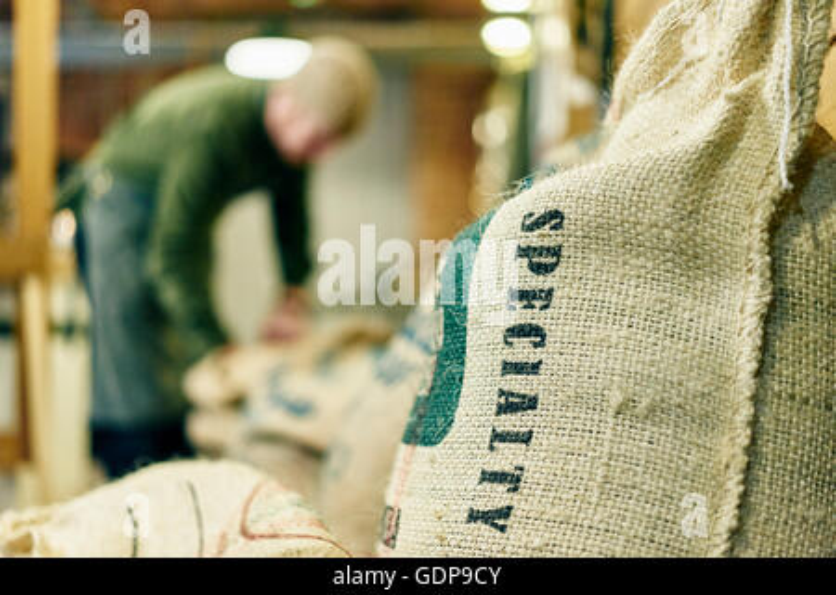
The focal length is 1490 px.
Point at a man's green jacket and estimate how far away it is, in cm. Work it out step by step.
Pixel: (195, 186)
Endpoints: (188, 75), (214, 346)
Size in the image = √((214 − 188)² + (346 − 75)²) = 272 px
True size ≈ 67.0 cm
Distance from the camera = focal length × true size ÷ size in the image = 1490 × 67.0 ÷ 272 = 367.0 cm
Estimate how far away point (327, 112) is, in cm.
374.2
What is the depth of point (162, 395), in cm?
365.4
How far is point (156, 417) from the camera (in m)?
3.632
